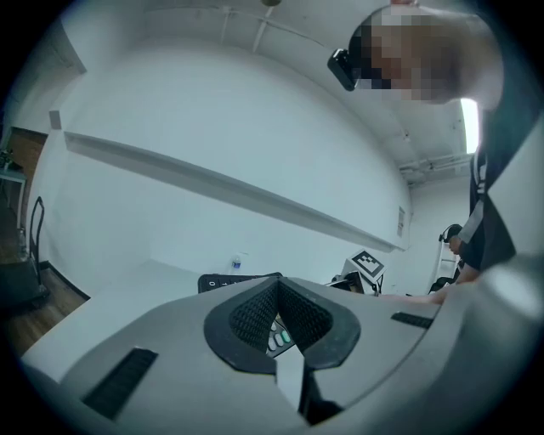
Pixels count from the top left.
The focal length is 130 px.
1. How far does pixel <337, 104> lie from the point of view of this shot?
Roughly 106.8 cm.
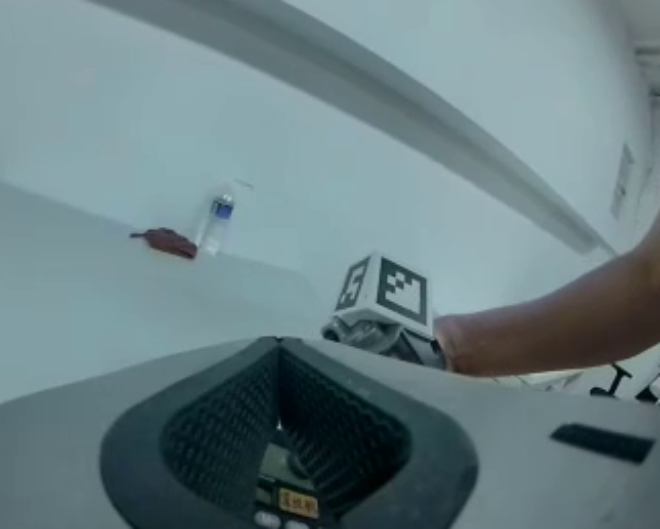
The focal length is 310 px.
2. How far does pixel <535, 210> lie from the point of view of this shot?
Roughly 138.4 cm.
